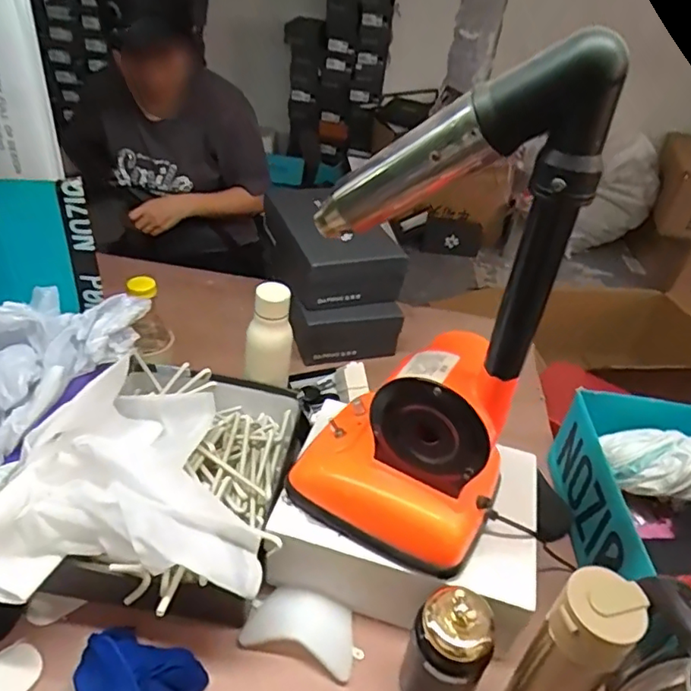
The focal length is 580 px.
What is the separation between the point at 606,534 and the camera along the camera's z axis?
69.9 centimetres

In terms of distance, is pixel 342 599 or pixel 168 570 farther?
pixel 342 599

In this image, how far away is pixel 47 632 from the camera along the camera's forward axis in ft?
2.106

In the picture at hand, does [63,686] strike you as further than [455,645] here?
Yes

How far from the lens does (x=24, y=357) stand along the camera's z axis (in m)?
0.667

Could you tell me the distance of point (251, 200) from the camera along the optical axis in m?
1.339

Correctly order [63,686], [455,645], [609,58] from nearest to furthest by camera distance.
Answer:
1. [609,58]
2. [455,645]
3. [63,686]

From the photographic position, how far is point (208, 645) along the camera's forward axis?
643mm

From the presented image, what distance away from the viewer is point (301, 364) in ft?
3.416

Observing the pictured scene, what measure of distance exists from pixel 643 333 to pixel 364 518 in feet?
6.742

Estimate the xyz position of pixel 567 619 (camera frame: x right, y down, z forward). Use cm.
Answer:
(18.0, 22.1, 46.9)

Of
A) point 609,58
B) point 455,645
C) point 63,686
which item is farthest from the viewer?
point 63,686

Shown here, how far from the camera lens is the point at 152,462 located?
65.7cm

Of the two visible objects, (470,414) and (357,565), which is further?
(357,565)

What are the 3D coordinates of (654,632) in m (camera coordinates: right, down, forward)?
(0.303, 0.282, 0.567)

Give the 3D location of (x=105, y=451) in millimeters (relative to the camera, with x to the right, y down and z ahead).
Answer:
(-249, 110, 613)

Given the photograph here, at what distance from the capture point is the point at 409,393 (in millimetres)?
565

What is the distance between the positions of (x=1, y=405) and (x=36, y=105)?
342mm

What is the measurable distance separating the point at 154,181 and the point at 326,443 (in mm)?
944

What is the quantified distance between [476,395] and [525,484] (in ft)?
0.738

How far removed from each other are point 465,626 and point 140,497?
340mm

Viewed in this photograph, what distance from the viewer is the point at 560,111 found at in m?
0.394

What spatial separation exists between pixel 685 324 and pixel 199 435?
2.180 metres
